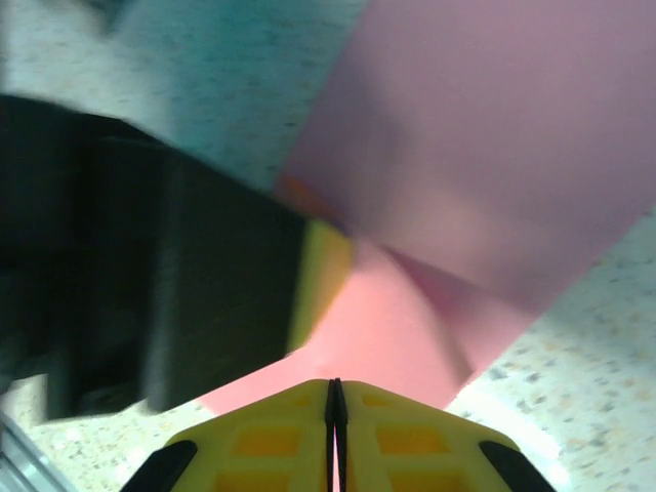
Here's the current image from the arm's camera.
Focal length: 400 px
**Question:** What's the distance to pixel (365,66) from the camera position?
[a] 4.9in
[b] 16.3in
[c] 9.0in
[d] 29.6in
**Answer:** [a] 4.9in

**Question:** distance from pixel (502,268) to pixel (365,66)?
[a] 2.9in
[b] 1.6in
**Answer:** [a] 2.9in

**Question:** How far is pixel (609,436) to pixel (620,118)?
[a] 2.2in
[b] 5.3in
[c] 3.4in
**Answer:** [c] 3.4in

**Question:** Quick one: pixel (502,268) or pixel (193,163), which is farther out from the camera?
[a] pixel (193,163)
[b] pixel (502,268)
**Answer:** [b] pixel (502,268)

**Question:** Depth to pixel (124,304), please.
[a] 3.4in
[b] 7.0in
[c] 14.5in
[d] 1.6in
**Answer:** [a] 3.4in

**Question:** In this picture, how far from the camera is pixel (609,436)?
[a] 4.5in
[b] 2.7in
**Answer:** [a] 4.5in

